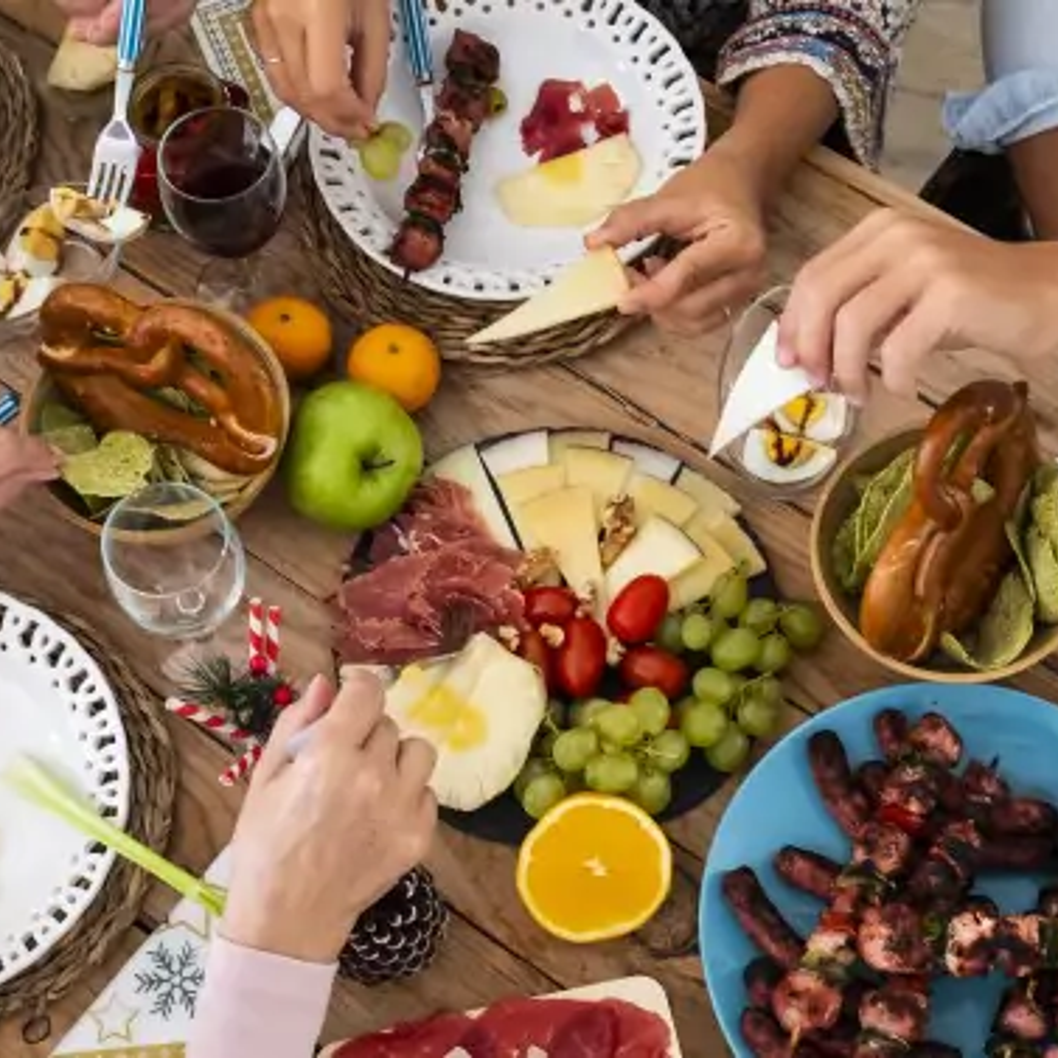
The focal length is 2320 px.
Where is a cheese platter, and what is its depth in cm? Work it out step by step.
Pixel: (573, 627)
Endpoints: (343, 582), (809, 649)
Apparent size = sqrt((809 - 343)^2 + (649 - 582)^2) = 471 px
Actual size: about 28.5 cm
Distance = focal length * actual size / apparent size = 2320 * 28.5 / 471 = 140.4 cm
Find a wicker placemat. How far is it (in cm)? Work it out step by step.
Pixel: (119, 879)
Endpoints: (23, 1036), (158, 694)
Apparent size = sqrt((158 - 23)^2 + (1036 - 694)^2) = 368 px
Actual size: about 21.4 cm
Distance = focal length * actual size / apparent size = 2320 * 21.4 / 368 = 134.9 cm
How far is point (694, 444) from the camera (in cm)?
147.4
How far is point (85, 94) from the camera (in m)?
1.57
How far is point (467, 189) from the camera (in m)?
1.54
